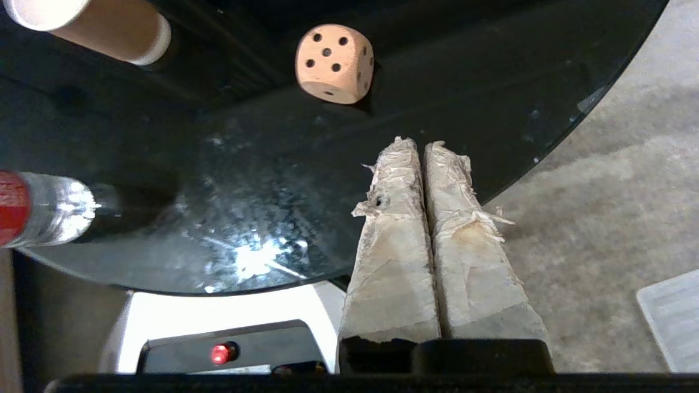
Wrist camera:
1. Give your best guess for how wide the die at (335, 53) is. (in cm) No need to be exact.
about 6 cm
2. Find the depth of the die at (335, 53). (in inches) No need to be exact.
about 12 in
